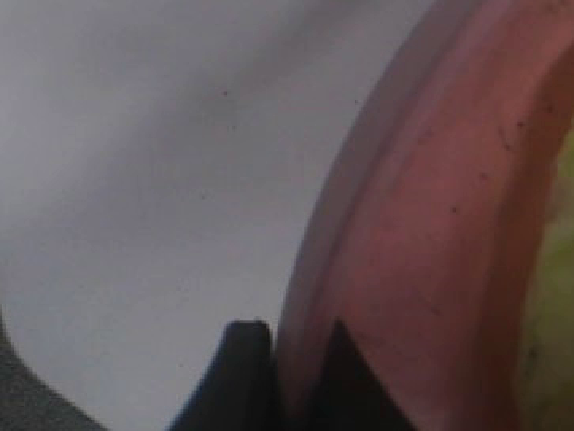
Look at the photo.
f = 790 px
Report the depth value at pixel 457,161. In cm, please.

11.9 centimetres

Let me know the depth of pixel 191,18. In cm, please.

22.6 centimetres

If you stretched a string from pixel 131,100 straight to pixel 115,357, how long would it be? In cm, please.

8.3 centimetres

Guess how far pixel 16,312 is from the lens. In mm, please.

239 millimetres

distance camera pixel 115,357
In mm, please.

255 millimetres

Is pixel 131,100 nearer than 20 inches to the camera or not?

Yep

